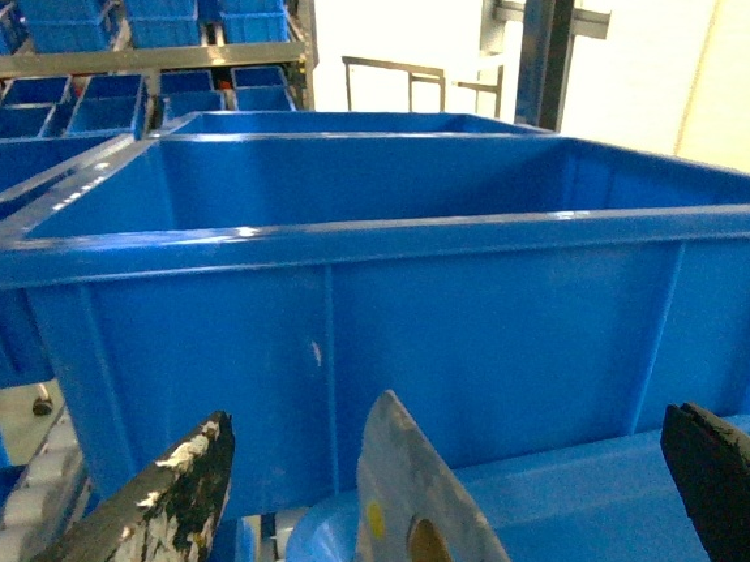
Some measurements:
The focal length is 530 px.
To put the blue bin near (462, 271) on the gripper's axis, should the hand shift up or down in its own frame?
down
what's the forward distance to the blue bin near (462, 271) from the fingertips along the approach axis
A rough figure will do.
around 16 cm
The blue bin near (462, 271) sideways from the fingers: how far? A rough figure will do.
right: 2 cm
